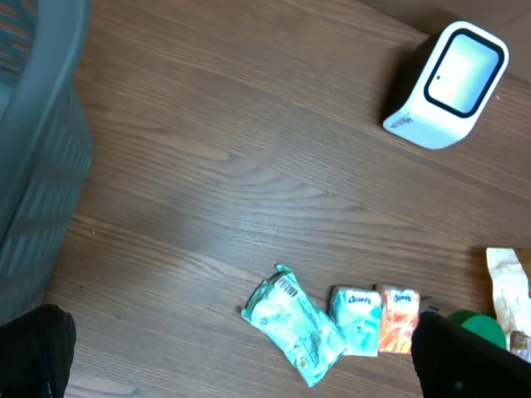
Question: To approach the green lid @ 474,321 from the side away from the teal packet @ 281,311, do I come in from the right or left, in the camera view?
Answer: right

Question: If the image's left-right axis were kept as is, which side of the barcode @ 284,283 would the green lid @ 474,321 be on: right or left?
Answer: right

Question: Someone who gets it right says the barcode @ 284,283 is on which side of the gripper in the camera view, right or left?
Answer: right

